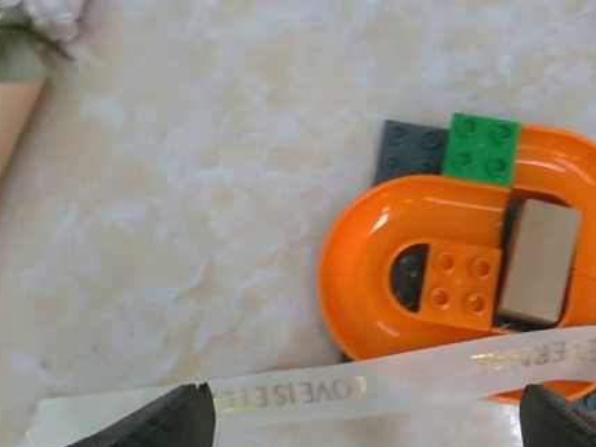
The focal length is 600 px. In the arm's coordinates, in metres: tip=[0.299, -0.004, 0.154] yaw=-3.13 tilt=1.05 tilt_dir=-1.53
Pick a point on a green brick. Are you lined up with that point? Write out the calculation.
Green brick: pixel (481, 137)
Spot straight below the gripper: (380, 408)
Error right in the picture ≈ 0.046 m
Error up in the picture ≈ 0.121 m
Picture right, in the arm's axes = (cos(yaw), sin(yaw)) = (cos(-3.13), sin(-3.13)) = (-1.000, -0.012)
Picture up, in the arm's axes = (-sin(yaw), cos(yaw)) = (0.012, -1.000)
Move = error right × picture right + error up × picture up = 0.046 × (-1.000, -0.012) + 0.121 × (0.012, -1.000) = (-0.045, -0.122) m
Goal = tip + move = (0.299, -0.004) + (-0.045, -0.122) = (0.254, -0.126) m
Distance to move = √((-0.045)² + (-0.122)²) = 0.130 m
Lined up (within 0.02 m)? 0.130 ≥ 0.02, so no
